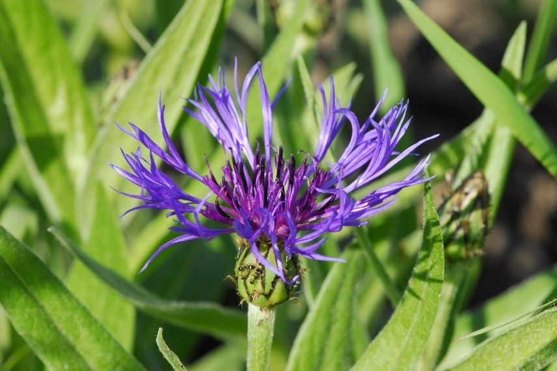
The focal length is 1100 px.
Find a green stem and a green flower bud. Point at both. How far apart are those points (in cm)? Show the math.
Green stem: pixel (378, 267), depth ≈ 21.0 cm
Green flower bud: pixel (466, 219), depth ≈ 20.8 cm
Gap across the image ≈ 1.9 cm
Depth gap = 21.0 − 20.8 = 0.2 cm
Straight-line distance = √(gap across the image² + depth gap²) = √(1.9² + 0.2²) = 1.9 cm
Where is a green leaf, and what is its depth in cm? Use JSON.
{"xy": [161, 307], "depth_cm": 21.8}
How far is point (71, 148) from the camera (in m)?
0.268
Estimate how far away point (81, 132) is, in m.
0.267
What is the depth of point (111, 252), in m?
0.236
